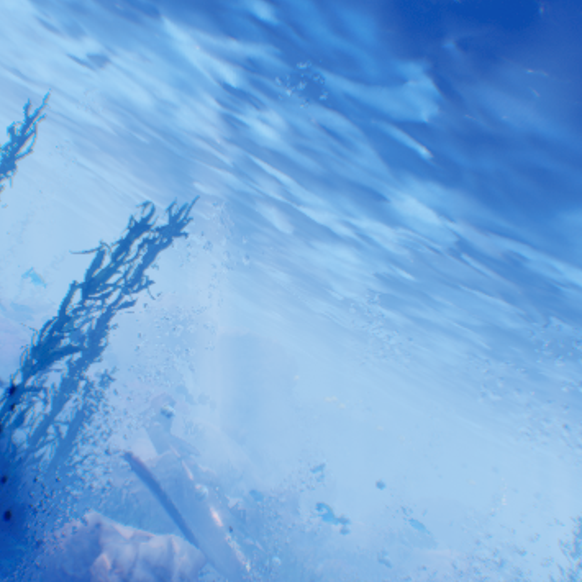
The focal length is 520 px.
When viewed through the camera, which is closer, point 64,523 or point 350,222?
point 64,523

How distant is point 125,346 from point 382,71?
2737cm

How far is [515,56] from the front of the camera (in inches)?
377

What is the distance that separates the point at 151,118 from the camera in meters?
19.8

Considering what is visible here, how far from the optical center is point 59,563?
10.4 meters

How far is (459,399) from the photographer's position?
1665 inches

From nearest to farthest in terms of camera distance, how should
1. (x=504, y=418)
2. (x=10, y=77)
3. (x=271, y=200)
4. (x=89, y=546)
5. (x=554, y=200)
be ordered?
(x=89, y=546) → (x=554, y=200) → (x=271, y=200) → (x=10, y=77) → (x=504, y=418)

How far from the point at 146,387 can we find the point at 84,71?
20.0 meters

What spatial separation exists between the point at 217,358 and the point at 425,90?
33.3 meters

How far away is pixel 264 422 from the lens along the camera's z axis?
4123 cm

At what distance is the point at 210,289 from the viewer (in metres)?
56.5

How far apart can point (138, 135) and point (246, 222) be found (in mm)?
6726

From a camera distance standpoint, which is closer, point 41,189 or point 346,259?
point 346,259

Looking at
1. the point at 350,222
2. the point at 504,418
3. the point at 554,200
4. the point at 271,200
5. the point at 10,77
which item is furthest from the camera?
the point at 504,418

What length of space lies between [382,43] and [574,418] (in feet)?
86.9

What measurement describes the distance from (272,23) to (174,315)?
27.8 meters

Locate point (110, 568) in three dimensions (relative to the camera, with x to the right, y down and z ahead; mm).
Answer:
(-3647, 5576, 9860)

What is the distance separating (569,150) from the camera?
11070mm

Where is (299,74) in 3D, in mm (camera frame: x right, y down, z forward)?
(93, -5081, 12854)

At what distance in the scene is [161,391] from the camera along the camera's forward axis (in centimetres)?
3283

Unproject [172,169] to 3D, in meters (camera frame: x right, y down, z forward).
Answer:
(-5.62, -5.58, 24.22)

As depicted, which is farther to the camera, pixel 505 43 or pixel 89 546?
pixel 89 546

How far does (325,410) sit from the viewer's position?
52.7 meters
